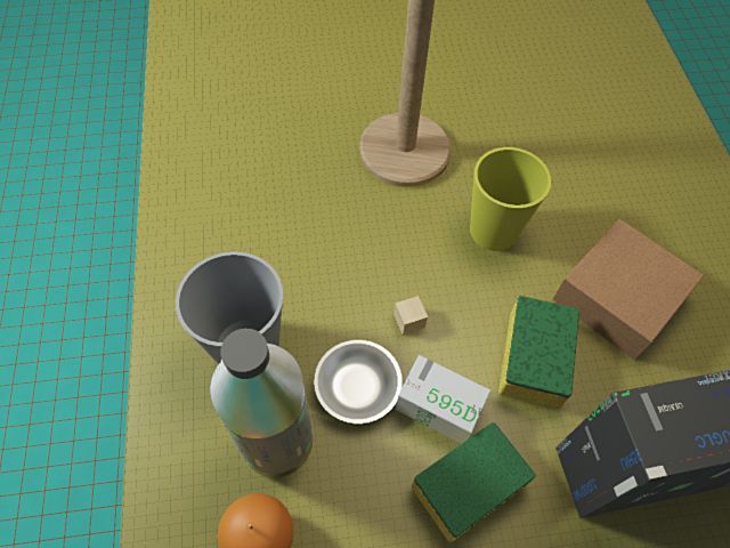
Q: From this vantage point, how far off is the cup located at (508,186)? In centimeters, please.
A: 69.0 centimetres
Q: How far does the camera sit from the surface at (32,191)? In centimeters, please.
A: 172.6 centimetres
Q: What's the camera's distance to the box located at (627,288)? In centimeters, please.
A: 63.1 centimetres
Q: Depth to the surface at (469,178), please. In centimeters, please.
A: 75.3 centimetres
